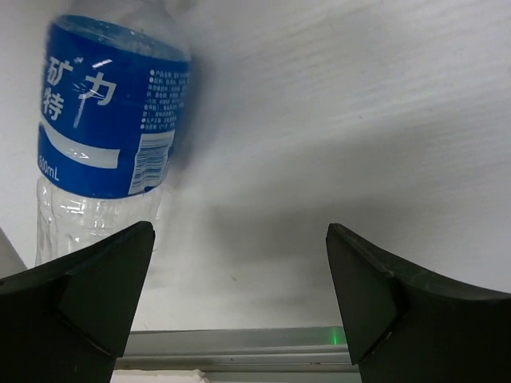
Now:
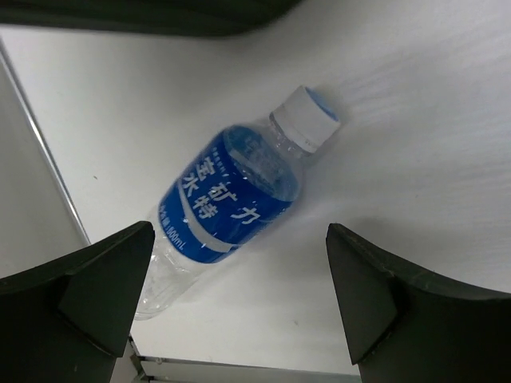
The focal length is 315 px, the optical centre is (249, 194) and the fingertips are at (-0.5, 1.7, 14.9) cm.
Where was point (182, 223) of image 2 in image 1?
[49, 146]
